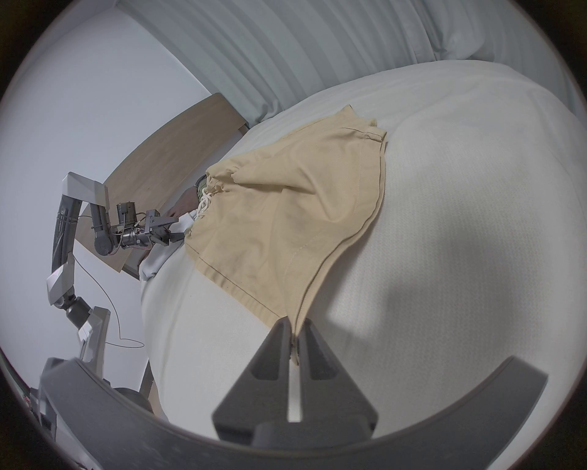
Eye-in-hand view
Measured in 3D, the distance from the point at <204, 289> to the point at <315, 128> is thirty-six centimetres.
Of the point at <233, 210> and the point at <215, 216>, nearest the camera position is the point at <233, 210>.
Comparing the point at <237, 139> with the point at <315, 128>, the object at greater depth is the point at <237, 139>.
Of the point at <345, 131> and the point at <204, 289>, the one sitting further away is the point at <204, 289>.
The range from the camera to the point at <357, 243> is eleven centimetres.
A straight line from the point at <345, 131> to the point at <237, 139> would be one hundred thirty-seven centimetres long.
